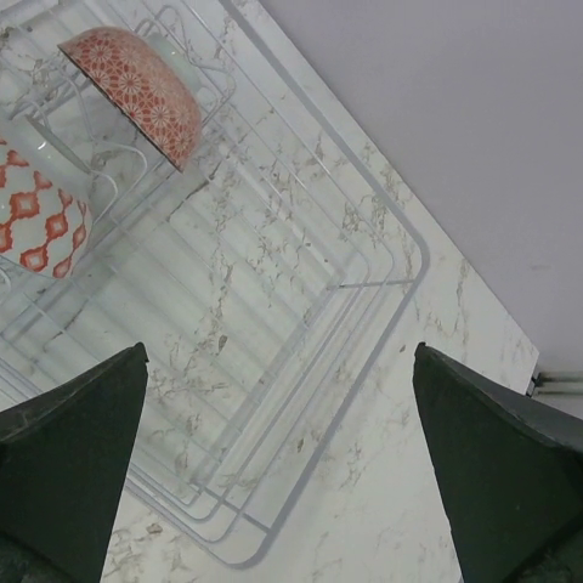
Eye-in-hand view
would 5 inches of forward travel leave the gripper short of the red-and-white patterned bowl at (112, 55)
yes

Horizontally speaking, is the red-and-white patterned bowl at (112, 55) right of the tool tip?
no

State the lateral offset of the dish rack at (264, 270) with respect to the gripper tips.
left 0.6 inches

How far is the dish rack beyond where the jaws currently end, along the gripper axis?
approx. 9.5 inches

